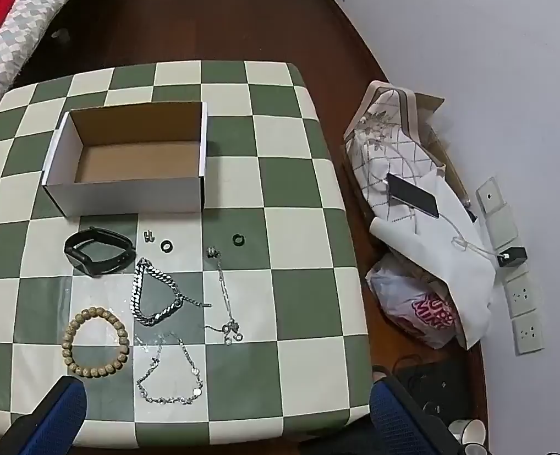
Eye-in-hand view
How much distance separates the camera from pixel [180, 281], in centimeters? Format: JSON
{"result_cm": 35.4}
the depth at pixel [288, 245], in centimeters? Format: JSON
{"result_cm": 40.1}
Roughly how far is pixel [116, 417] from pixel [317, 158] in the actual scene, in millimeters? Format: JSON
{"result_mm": 410}
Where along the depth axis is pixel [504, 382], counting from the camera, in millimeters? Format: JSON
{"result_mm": 682}
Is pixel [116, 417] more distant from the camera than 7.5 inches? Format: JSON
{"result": true}
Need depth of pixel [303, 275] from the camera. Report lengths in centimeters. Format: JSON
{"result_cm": 38.7}
